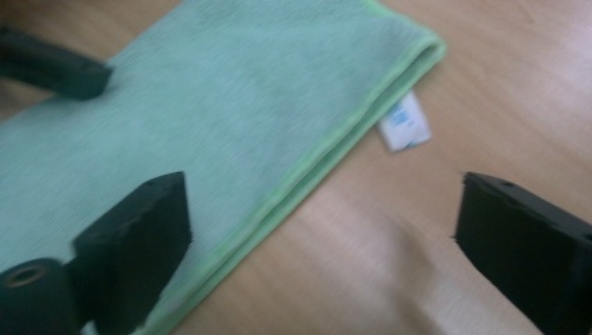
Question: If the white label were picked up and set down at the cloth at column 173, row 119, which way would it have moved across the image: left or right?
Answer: left

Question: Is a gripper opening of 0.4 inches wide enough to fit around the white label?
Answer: no

